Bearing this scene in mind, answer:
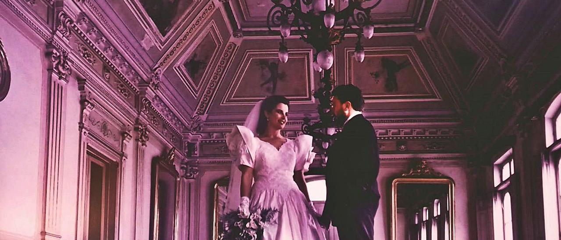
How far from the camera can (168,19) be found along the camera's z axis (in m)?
10.9

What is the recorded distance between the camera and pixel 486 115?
12.8 meters

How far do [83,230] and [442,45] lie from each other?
7.12m

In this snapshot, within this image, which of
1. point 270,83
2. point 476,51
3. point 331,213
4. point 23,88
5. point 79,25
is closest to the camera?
point 331,213

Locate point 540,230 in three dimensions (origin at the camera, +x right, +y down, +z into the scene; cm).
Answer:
(332, 141, 943)

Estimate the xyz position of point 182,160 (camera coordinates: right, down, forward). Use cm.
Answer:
(-183, 75, 1384)

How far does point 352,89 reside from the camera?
200 inches

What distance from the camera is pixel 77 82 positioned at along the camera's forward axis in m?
8.50

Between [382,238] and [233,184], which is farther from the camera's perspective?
[382,238]

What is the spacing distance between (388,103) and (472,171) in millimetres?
1991

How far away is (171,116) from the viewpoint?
12.9 metres

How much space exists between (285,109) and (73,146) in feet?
12.1

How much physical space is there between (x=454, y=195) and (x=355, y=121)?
9.25 m

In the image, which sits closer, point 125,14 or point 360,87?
point 125,14

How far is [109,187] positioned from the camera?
32.0 feet

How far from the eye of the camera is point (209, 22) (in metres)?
12.0

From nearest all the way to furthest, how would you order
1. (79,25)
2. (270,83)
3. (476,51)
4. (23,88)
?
(23,88)
(79,25)
(476,51)
(270,83)

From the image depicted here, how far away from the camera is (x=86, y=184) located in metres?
8.93

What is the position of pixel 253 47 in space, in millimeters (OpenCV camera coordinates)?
(-478, -1309, 13312)

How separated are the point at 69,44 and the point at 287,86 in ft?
20.7

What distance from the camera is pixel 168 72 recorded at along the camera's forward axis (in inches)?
473

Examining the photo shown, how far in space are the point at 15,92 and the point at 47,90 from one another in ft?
2.62

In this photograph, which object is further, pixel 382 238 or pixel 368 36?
pixel 382 238
